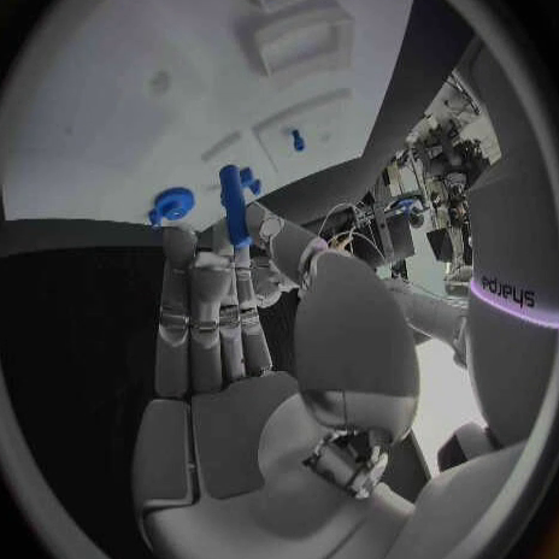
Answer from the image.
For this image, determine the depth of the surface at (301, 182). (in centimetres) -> 32.2
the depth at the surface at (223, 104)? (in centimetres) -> 10.4
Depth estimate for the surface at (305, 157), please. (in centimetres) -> 22.6
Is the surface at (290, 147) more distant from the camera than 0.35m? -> No.
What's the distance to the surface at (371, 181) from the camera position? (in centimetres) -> 41.2
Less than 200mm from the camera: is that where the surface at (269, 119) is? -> Yes.
